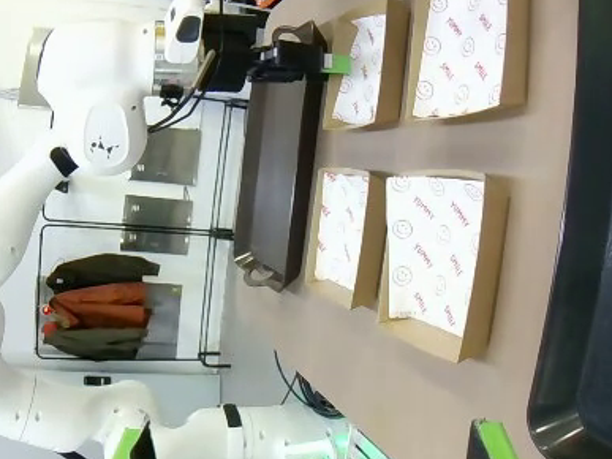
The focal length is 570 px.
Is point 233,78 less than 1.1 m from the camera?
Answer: yes
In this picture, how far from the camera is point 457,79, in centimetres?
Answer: 48.7 cm
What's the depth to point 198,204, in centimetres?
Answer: 427.4 cm
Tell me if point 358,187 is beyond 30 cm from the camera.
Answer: yes
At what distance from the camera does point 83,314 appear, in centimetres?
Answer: 379.0 cm
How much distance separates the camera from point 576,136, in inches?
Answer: 12.8 in
